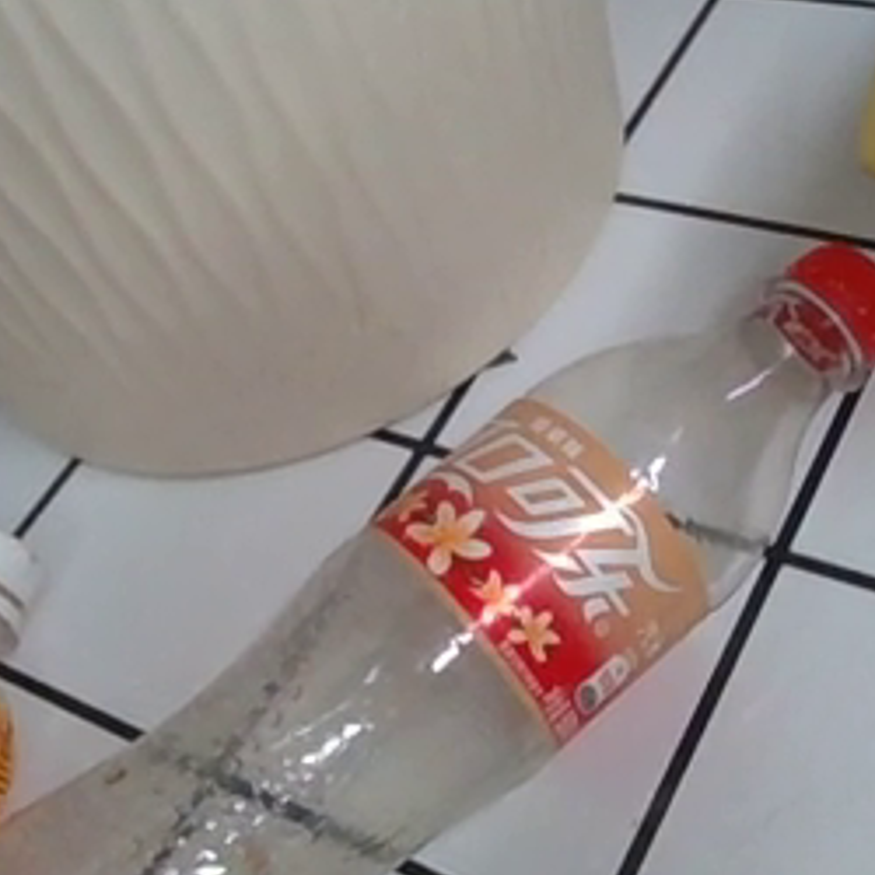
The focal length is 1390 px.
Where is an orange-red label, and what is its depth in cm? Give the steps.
Position in the image: (530, 526)
Edges: (463, 448), (645, 665)
Span in the image = √((645 − 463)² + (665 − 448)²) = 283 px
Physical span ≈ 5.7 cm
Depth = focal length × physical span / span in the image = 1390 × 5.7 / 283 = 28.0 cm
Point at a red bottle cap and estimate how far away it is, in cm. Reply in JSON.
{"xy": [841, 278], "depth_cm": 31.0}
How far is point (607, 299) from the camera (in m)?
0.387
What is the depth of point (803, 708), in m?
0.297
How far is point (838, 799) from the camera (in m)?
0.282
